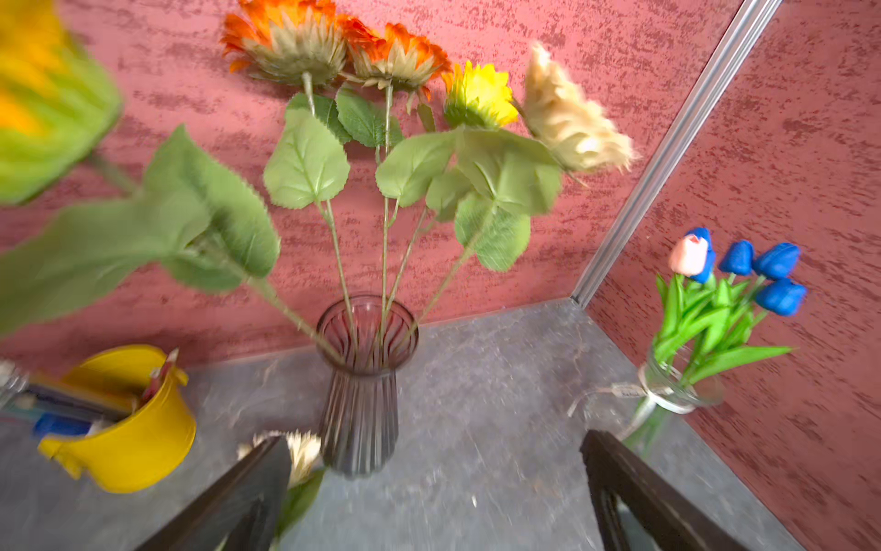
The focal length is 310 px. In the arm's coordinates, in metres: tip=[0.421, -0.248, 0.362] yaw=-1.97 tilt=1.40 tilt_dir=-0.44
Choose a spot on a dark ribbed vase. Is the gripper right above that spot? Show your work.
Dark ribbed vase: pixel (359, 410)
Going straight down, the gripper lands: below the picture
Error right in the picture ≈ -0.033 m
Error up in the picture ≈ 0.130 m
Picture right, in the arm's axes = (cos(yaw), sin(yaw)) = (cos(-1.97), sin(-1.97)) = (-0.389, -0.921)
Picture up, in the arm's axes = (-sin(yaw), cos(yaw)) = (0.921, -0.389)
Move = error right × picture right + error up × picture up = -0.033 × (-0.389, -0.921) + 0.130 × (0.921, -0.389) = (0.133, -0.020) m
Goal = tip + move = (0.421, -0.248) + (0.133, -0.020) = (0.554, -0.268) m
Length of the move = √(0.133² + (-0.020)²) = 0.134 m
Lined up (within 0.02 m)? 0.134 ≥ 0.02, so no
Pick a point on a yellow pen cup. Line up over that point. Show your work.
Yellow pen cup: pixel (138, 429)
Going straight down, the gripper lands: below the picture
Error right in the picture ≈ -0.239 m
Error up in the picture ≈ 0.110 m
Picture right, in the arm's axes = (cos(yaw), sin(yaw)) = (cos(-1.97), sin(-1.97)) = (-0.389, -0.921)
Picture up, in the arm's axes = (-sin(yaw), cos(yaw)) = (0.921, -0.389)
Move = error right × picture right + error up × picture up = -0.239 × (-0.389, -0.921) + 0.110 × (0.921, -0.389) = (0.194, 0.177) m
Goal = tip + move = (0.421, -0.248) + (0.194, 0.177) = (0.615, -0.071) m
Length of the move = √(0.194² + 0.177²) = 0.263 m
Lined up before the move (within 0.02 m)? 0.263 ≥ 0.02, so no
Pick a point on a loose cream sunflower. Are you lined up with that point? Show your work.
Loose cream sunflower: pixel (303, 451)
Going straight down, the gripper lands: below the picture
Error right in the picture ≈ -0.089 m
Error up in the picture ≈ 0.121 m
Picture right, in the arm's axes = (cos(yaw), sin(yaw)) = (cos(-1.97), sin(-1.97)) = (-0.389, -0.921)
Picture up, in the arm's axes = (-sin(yaw), cos(yaw)) = (0.921, -0.389)
Move = error right × picture right + error up × picture up = -0.089 × (-0.389, -0.921) + 0.121 × (0.921, -0.389) = (0.146, 0.035) m
Goal = tip + move = (0.421, -0.248) + (0.146, 0.035) = (0.567, -0.213) m
Length of the move = √(0.146² + 0.035²) = 0.150 m
Lined up (within 0.02 m)? 0.150 ≥ 0.02, so no
